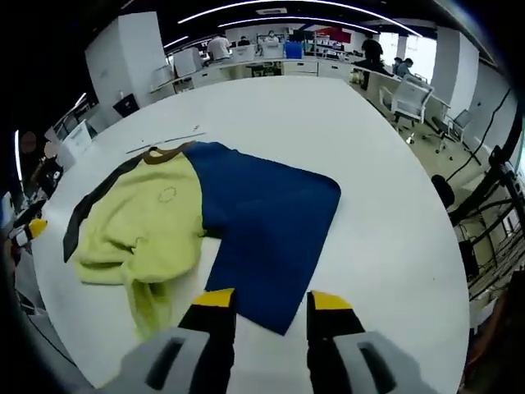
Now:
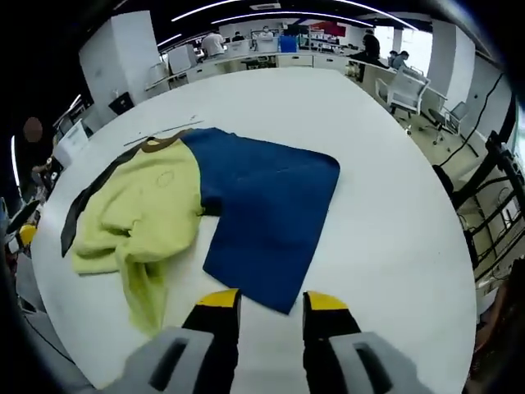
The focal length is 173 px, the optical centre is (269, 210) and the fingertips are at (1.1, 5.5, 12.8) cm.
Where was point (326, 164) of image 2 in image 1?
[326, 188]
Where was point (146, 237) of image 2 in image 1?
[149, 257]
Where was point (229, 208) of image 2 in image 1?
[230, 232]
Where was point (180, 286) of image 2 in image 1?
[184, 305]
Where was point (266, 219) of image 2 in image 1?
[266, 245]
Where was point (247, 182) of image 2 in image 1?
[248, 206]
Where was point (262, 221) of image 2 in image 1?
[262, 246]
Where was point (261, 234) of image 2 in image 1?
[261, 259]
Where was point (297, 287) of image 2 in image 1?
[294, 308]
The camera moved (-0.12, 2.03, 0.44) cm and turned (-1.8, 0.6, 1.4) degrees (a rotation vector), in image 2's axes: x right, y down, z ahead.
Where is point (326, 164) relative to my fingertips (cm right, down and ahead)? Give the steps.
In image 1: (326, 188)
Lens distortion: too large to triangulate
Estimated depth ≈ 19.8 cm
Right of the camera ≈ 6.9 cm
Down from the camera ≈ -5.7 cm
Offset = (right, down, depth) - fingertips = (6.9, -5.7, 19.8) - (1.1, 5.5, 12.8) = (5.8, -11.2, 7.0) cm
If I closed now, would that point be between the fingertips? no
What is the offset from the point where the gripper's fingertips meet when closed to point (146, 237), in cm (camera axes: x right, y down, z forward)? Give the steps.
In image 1: (149, 257)
Lens distortion: too large to triangulate
Estimated depth ≈ 14.7 cm
Right of the camera ≈ -12.9 cm
Down from the camera ≈ 2.8 cm
Offset = (right, down, depth) - fingertips = (-12.9, 2.8, 14.7) - (1.1, 5.5, 12.8) = (-14.0, -2.7, 1.9) cm
If I closed now, would that point be between the fingertips? no
